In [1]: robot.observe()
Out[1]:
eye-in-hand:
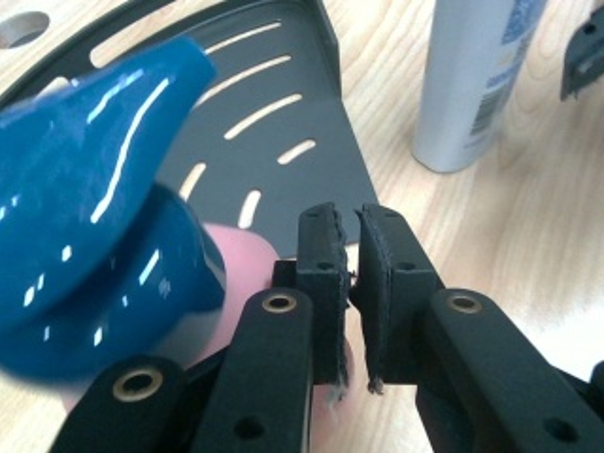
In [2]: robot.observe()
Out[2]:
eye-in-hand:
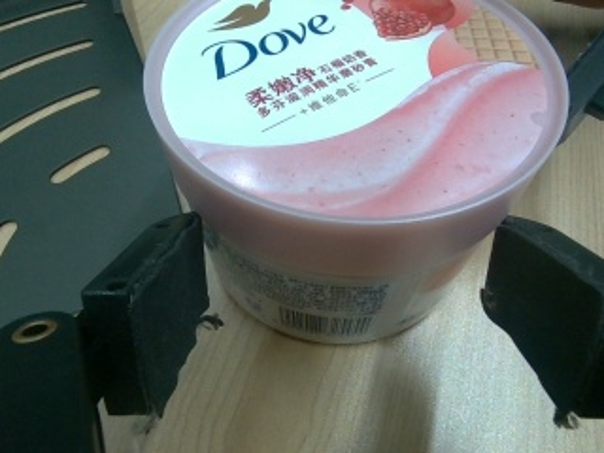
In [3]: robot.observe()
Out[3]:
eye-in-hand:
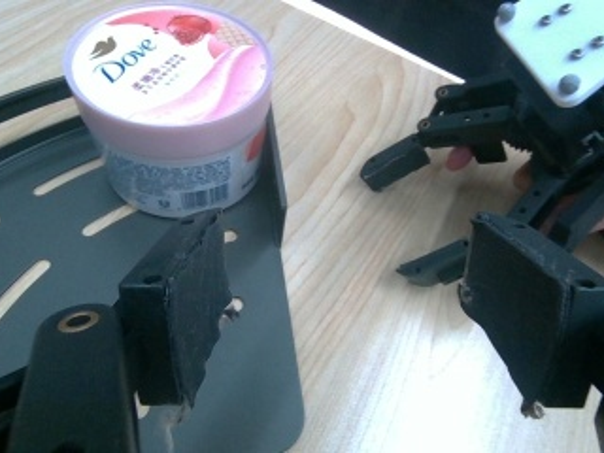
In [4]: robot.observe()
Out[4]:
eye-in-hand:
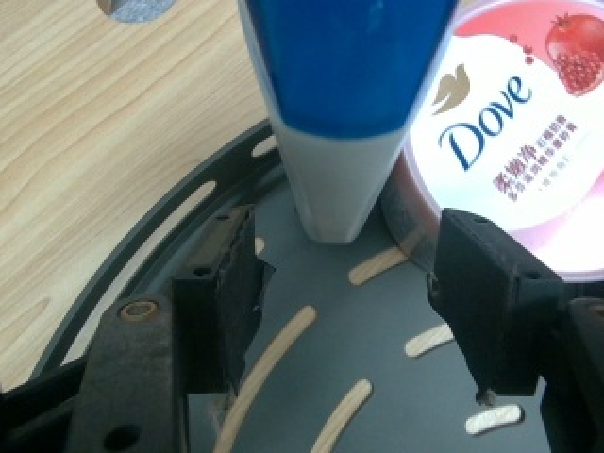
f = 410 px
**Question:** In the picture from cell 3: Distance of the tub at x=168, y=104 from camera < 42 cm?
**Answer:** yep

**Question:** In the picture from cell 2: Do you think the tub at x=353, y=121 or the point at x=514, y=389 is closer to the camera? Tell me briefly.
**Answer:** The nearer one is the tub at x=353, y=121.

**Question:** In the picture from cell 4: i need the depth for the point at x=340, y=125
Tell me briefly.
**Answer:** Roughly 6.1 cm from the viewpoint.

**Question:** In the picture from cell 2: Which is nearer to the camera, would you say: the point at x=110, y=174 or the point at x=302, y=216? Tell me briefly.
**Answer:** It looks like the point at x=302, y=216 is nearer.

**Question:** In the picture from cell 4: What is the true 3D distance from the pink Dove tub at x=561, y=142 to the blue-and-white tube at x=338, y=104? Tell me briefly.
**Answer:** Around 9.8 cm, point to point.

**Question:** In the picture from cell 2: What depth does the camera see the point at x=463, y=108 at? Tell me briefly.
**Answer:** About 7.6 cm from the camera.

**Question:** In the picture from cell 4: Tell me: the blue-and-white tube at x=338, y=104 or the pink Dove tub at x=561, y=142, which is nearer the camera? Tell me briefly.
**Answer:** I'd say the blue-and-white tube.

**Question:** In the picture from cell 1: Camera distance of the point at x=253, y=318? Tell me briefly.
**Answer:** The depth is 7.0 cm.

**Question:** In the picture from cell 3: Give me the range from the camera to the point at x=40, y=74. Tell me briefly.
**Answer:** Around 28.3 cm.

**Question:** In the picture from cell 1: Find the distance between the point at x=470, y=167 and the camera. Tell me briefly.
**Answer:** The point at x=470, y=167 sits about 22.1 cm away.

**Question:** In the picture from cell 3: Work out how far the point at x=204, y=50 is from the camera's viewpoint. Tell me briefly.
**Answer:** It's about 20.4 cm away.

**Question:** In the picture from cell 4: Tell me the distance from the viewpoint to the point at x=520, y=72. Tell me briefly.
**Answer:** Estimated at 12.6 cm.

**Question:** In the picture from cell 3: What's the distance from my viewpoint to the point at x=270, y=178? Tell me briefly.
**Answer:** Approximately 23.4 cm.

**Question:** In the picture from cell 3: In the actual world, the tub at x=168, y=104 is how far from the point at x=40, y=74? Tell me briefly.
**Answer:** Roughly 16.6 cm in a straight line.

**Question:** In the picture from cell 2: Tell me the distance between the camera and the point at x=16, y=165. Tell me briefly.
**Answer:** About 17.0 cm.

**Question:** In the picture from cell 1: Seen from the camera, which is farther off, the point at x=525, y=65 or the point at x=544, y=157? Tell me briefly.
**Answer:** My answer is the point at x=525, y=65.

